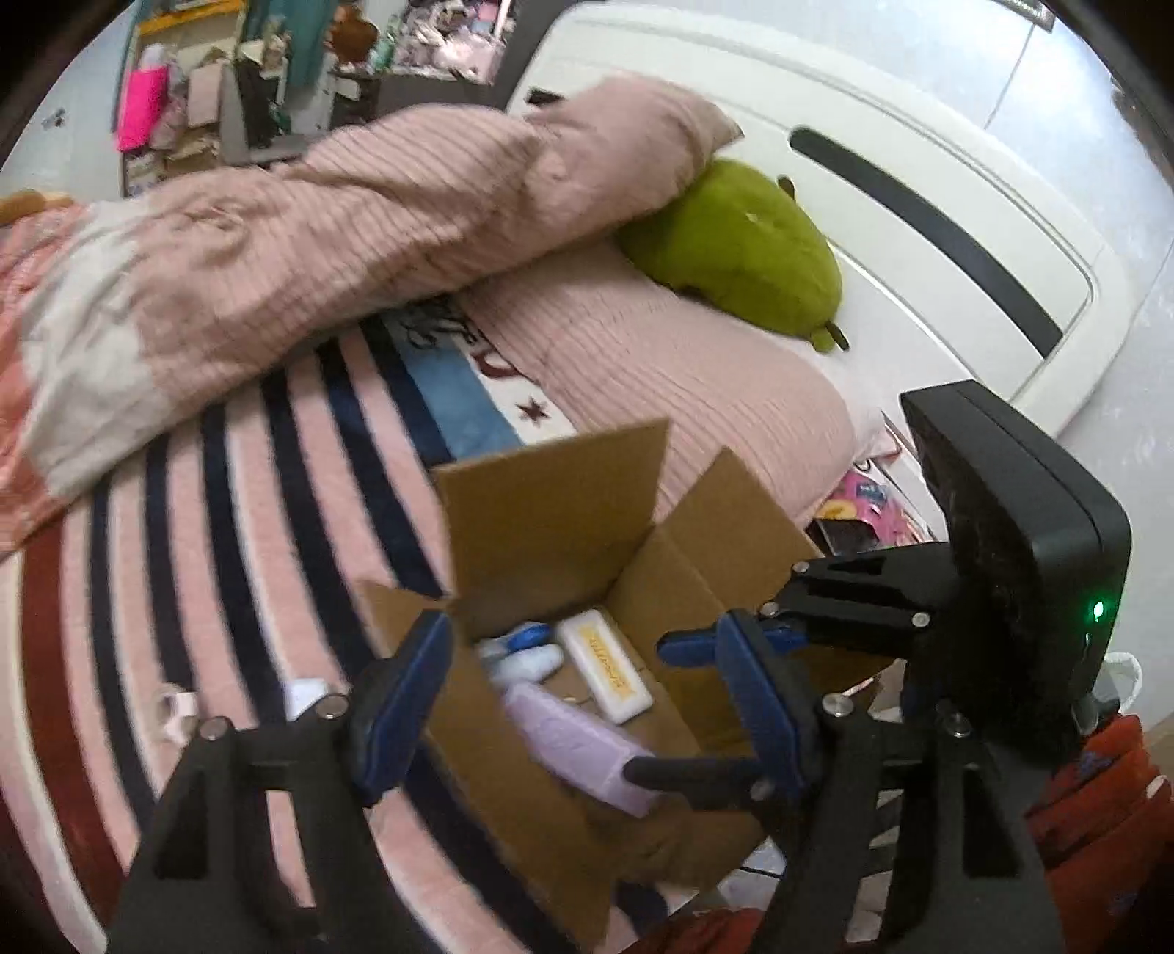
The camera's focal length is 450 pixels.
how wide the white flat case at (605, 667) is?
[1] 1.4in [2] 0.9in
[1] 1.4in
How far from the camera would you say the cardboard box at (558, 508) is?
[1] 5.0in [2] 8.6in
[2] 8.6in
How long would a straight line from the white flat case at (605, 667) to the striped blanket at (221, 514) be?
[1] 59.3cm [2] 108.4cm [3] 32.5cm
[3] 32.5cm
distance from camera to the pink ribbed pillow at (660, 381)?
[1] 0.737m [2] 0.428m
[2] 0.428m
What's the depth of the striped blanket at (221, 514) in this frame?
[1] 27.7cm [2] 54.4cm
[1] 27.7cm
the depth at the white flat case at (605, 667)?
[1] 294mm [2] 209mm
[1] 294mm
